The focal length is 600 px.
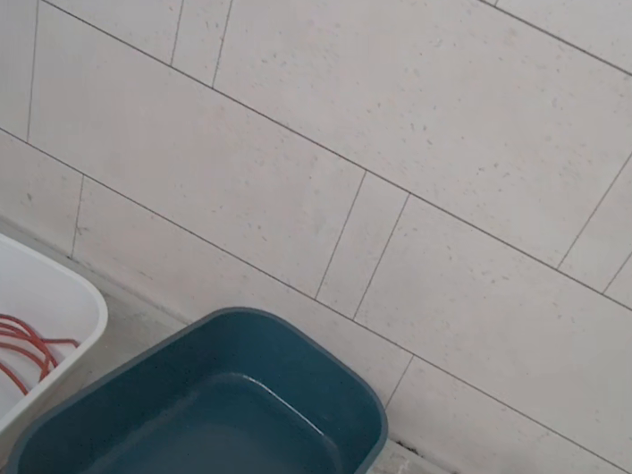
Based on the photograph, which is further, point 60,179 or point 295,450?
point 60,179

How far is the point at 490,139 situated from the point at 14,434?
1.167 ft

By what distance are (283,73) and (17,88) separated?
0.829ft

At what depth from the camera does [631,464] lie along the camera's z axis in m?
0.479

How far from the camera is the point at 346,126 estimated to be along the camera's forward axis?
464 millimetres

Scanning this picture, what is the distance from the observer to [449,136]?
0.440 meters

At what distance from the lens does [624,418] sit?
0.468 metres

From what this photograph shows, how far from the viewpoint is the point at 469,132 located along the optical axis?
434 mm

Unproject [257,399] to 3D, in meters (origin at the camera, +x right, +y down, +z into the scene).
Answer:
(-0.049, 0.130, 0.498)

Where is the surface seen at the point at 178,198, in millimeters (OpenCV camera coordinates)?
(-121, -28, 539)

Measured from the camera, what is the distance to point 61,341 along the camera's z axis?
46.3 centimetres

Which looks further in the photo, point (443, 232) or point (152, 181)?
point (152, 181)

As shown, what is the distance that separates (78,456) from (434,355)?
0.286 meters

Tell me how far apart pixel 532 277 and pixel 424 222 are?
0.301ft

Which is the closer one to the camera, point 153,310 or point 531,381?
point 531,381

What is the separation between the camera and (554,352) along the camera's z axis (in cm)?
46.9

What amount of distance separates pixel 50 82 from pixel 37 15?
0.163 feet

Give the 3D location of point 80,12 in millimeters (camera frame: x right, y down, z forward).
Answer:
(-187, -164, 506)

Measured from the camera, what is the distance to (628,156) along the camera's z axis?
40.2cm

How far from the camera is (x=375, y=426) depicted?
1.452 ft

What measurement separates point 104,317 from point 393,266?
0.224m

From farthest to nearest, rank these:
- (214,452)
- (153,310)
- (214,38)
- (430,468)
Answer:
(153,310)
(430,468)
(214,38)
(214,452)

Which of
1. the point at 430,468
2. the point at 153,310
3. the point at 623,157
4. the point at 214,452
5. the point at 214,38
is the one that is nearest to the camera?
the point at 623,157
